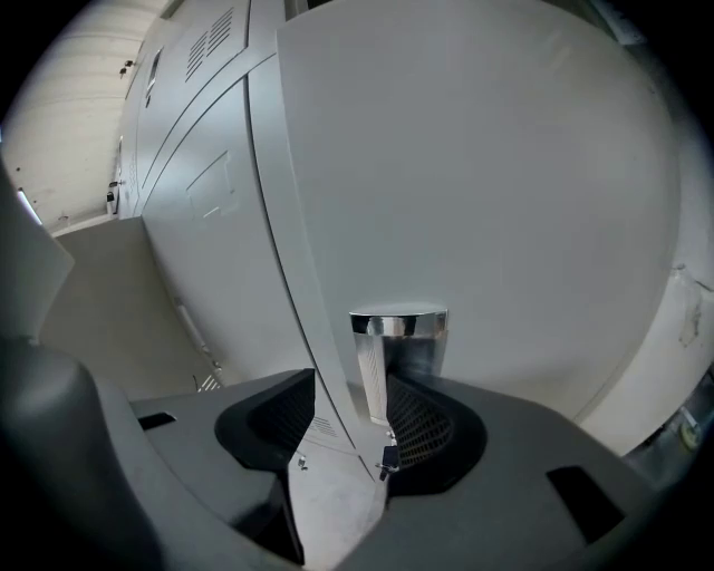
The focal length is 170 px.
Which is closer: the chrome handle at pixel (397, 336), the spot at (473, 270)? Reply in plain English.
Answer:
Between the spot at (473, 270) and the chrome handle at pixel (397, 336), the nearer to the camera turns out to be the spot at (473, 270).
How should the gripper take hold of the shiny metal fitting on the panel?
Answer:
Close one pad on each side, gently.
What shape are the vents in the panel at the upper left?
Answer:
They are narrow, straight slots lined up in parallel rows.
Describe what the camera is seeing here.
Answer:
A dark gripper with two textured black pads is close to a shiny metal handle on a large, pale grey panel. More pale panels, some with slotted vents, stretch away to the left. The wide-angle lens makes the straight edges look curved.
